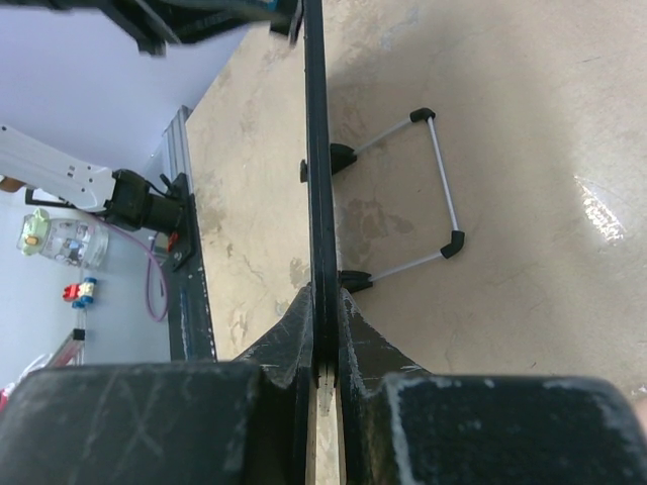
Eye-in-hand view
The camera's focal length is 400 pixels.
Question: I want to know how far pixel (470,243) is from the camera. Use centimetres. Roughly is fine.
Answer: The z-distance from the camera to pixel (470,243) is 33 cm.

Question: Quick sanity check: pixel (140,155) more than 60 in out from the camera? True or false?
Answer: false

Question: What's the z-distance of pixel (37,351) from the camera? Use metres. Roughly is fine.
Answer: Relative to the camera, pixel (37,351) sits at a depth of 1.04 m.

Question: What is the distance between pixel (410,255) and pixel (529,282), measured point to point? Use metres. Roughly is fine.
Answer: The straight-line distance between pixel (410,255) and pixel (529,282) is 0.11 m.

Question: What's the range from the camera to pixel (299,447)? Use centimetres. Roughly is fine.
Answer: Looking through the camera, pixel (299,447) is about 6 cm away.

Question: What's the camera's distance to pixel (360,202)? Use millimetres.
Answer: In this image, the depth of pixel (360,202) is roughly 428 mm.

